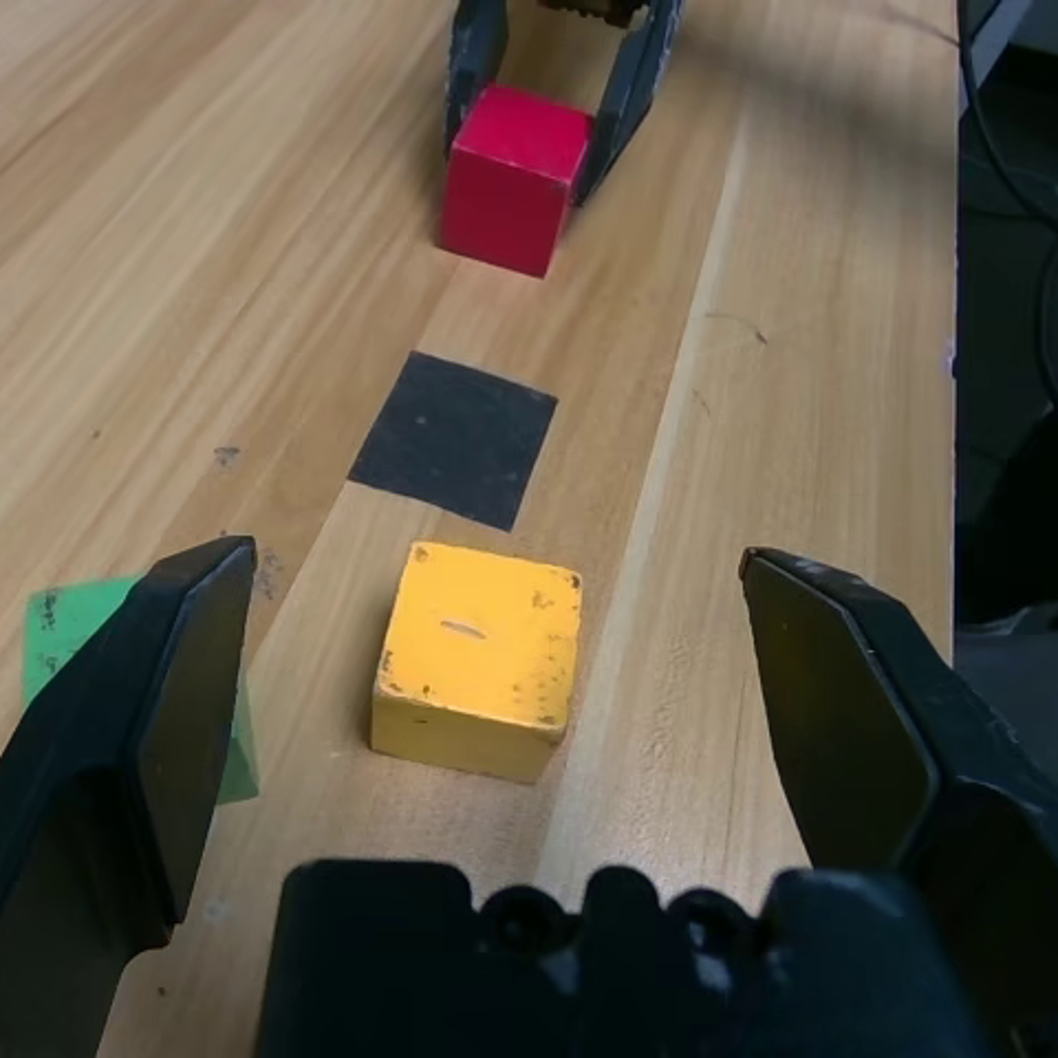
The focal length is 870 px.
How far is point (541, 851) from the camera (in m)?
0.19
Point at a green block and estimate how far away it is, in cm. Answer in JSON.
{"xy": [62, 616], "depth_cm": 17.1}
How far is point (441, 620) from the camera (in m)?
0.18
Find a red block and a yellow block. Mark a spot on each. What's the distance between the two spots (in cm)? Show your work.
Red block: pixel (519, 148), depth ≈ 27.4 cm
Yellow block: pixel (474, 677), depth ≈ 17.4 cm
Difference across the image ≈ 15.2 cm
Depth difference = 27.4 - 17.4 = 10.0 cm
Distance = √(difference across the image² + depth difference²) = √(15.2² + 10.0²) = 18.2 cm
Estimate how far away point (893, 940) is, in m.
0.06
